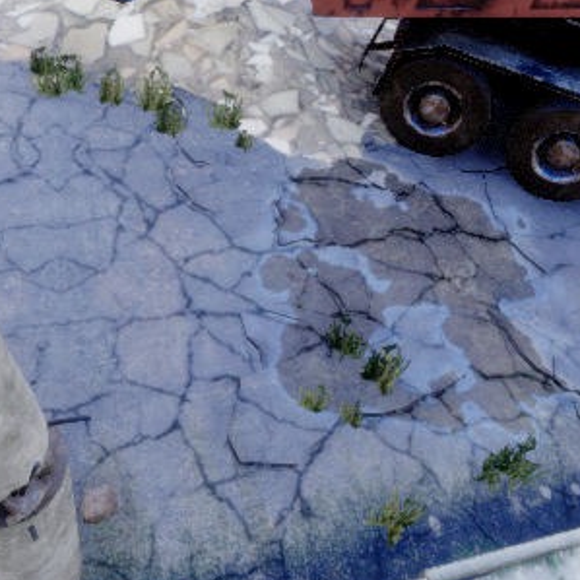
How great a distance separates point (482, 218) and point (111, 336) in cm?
405

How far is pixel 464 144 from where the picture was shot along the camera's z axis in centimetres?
697

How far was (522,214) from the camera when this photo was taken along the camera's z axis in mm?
6883

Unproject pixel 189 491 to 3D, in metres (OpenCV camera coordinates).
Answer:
(-0.62, 1.26, 4.34)

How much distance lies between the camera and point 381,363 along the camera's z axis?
5051 millimetres

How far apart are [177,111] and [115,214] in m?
1.82

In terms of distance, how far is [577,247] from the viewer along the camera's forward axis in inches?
265

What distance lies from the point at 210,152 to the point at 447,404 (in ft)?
11.6

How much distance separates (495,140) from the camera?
779 cm

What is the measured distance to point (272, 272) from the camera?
569 cm

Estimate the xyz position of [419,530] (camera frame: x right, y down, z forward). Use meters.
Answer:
(0.91, 1.59, 4.42)

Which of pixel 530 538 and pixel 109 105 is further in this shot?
pixel 109 105

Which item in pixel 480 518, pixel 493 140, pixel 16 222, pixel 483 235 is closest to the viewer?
pixel 480 518

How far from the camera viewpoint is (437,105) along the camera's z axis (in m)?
6.74

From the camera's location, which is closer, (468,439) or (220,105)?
(468,439)

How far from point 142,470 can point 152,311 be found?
51.1 inches

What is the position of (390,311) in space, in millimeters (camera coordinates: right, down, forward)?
(936, 161, 5632)

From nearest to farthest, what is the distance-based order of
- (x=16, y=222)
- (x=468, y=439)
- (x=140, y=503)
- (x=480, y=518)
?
(x=140, y=503) < (x=480, y=518) < (x=468, y=439) < (x=16, y=222)

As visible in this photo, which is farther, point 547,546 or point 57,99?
point 57,99

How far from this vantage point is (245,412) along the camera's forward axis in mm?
4674

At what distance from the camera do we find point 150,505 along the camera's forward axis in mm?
4252

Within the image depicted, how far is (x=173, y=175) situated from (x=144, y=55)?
196 cm

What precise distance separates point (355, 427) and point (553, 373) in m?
1.95
